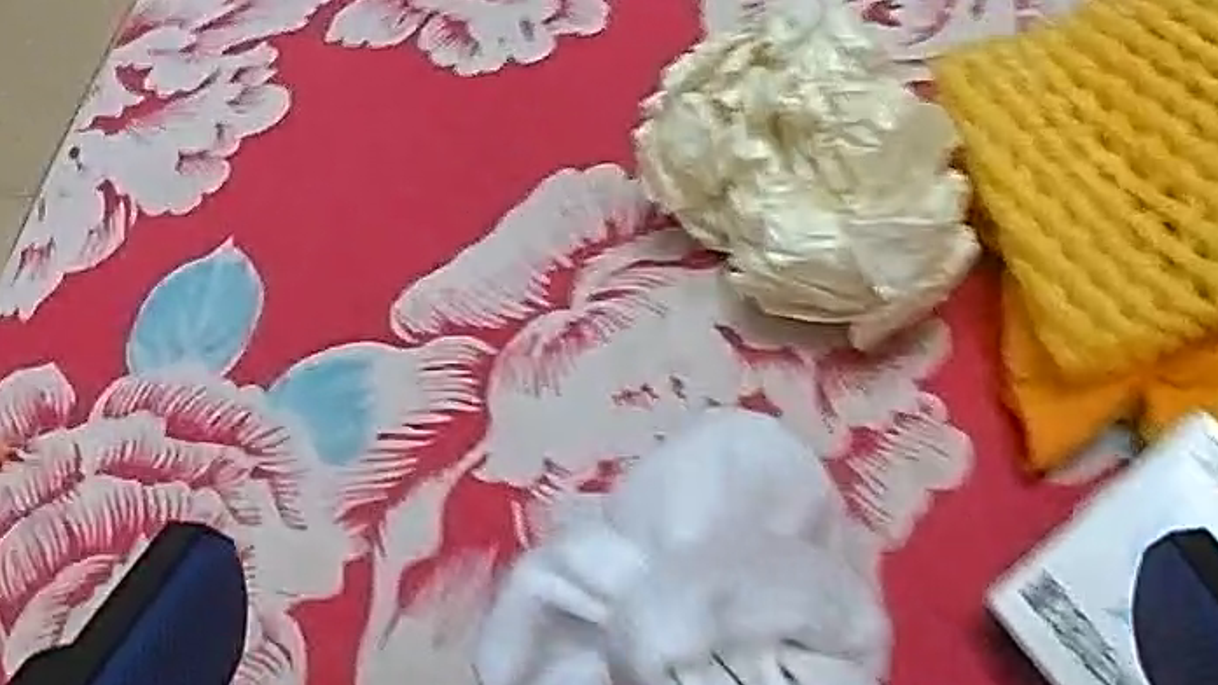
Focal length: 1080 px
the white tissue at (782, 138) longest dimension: 7.1 centimeters
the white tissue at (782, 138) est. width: 4.9 centimeters
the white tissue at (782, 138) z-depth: 21.0 centimeters
